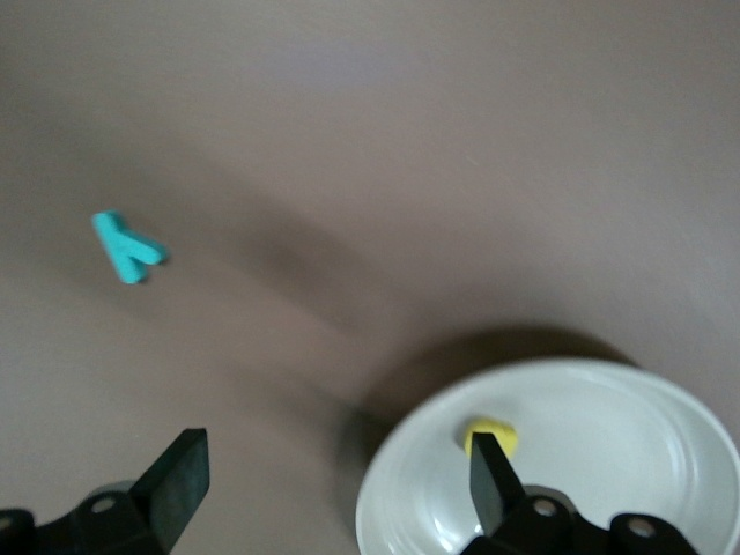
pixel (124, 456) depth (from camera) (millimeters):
258
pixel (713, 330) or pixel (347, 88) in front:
pixel (347, 88)
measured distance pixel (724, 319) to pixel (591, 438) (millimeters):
89
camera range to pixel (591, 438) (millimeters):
239
